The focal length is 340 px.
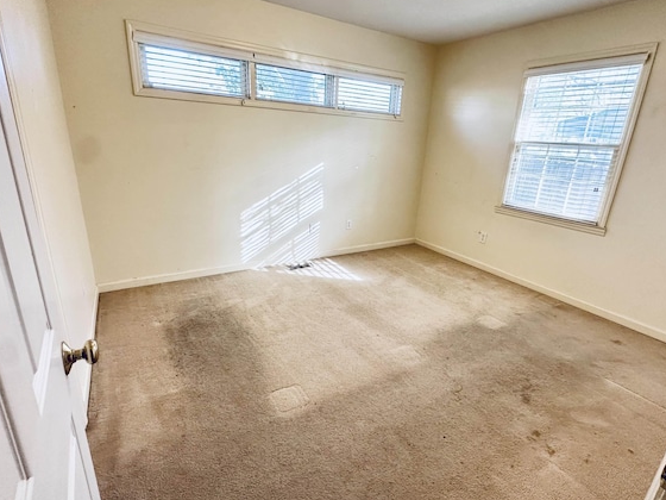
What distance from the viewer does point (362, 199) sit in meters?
4.29

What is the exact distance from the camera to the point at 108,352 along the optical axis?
2.27 metres

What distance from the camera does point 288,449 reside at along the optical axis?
1.60m

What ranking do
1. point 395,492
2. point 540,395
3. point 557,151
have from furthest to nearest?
1. point 557,151
2. point 540,395
3. point 395,492

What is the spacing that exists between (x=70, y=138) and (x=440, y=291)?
3.37m

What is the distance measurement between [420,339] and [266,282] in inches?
64.0

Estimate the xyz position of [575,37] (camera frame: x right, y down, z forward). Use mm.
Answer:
(2113, -1850, 2881)

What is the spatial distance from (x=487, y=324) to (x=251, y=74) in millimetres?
3045

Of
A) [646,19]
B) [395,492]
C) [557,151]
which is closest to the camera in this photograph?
[395,492]

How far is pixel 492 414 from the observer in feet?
5.97

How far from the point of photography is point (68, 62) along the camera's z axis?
8.50ft

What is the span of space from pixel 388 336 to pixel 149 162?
247 centimetres

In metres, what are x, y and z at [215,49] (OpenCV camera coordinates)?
(-1.00, -1.73, 3.00)

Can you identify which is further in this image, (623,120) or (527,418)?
(623,120)

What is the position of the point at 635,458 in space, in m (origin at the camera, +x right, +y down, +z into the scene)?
(1.45, 1.00, 1.57)

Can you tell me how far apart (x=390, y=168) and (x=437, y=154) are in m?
0.64

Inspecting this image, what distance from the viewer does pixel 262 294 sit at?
3.16 m

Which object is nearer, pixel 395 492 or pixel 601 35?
pixel 395 492

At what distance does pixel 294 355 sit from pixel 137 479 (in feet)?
3.38

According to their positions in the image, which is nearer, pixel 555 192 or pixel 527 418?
pixel 527 418

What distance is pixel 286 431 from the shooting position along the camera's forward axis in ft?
5.55

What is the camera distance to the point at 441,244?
4.50 meters

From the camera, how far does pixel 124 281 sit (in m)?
3.16
